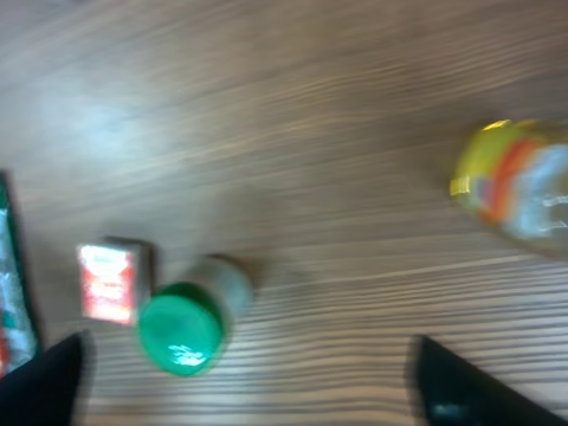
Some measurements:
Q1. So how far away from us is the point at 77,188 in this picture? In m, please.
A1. 0.350

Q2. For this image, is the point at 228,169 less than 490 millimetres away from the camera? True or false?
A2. True

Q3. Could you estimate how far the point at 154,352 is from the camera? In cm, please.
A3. 27.3

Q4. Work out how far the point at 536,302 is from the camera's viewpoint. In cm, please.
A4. 29.8

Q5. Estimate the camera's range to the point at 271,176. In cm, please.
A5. 31.2

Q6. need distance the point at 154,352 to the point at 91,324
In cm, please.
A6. 15.6

